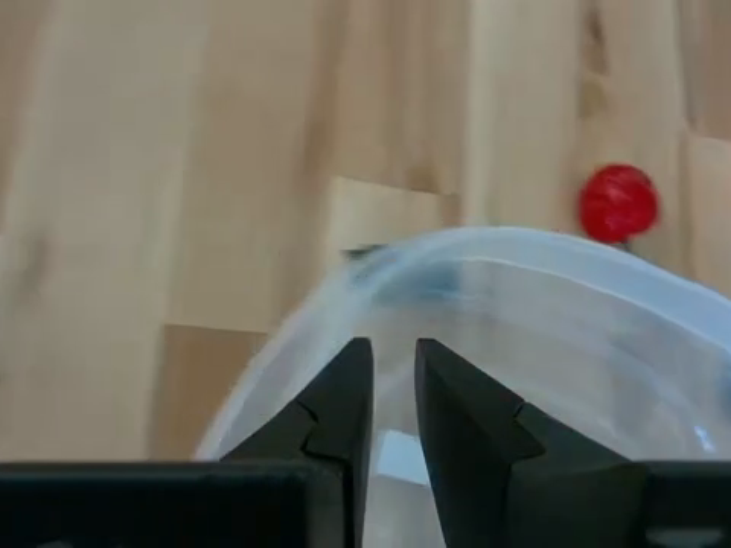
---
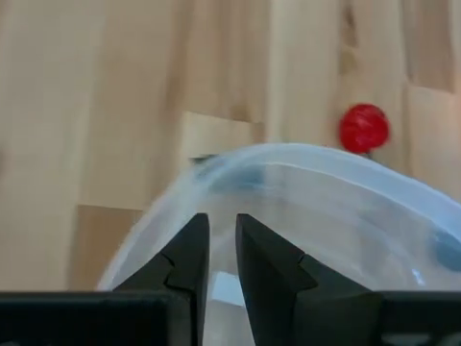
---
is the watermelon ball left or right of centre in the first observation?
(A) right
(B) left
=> A
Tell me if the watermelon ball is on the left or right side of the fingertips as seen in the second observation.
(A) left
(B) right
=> B
